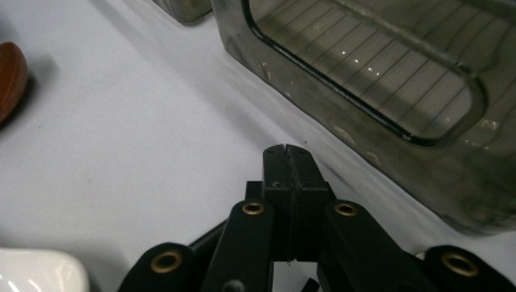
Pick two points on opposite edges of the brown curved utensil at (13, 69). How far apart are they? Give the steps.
Real span ≈ 3.6 cm
Endpoints: (13, 44), (13, 107)
Span in pixels = 107 - 44 = 63 px
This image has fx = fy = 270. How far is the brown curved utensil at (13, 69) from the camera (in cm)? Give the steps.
Depth = focal length * real span / span in pixels = 270 * 3.6 / 63 = 15.4 cm
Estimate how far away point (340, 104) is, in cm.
9.8
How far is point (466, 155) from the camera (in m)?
0.070
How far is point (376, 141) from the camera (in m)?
0.097
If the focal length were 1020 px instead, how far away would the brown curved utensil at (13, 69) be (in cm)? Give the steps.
Depth = focal length * real span / span in pixels = 1020 * 3.6 / 63 = 58.3 cm
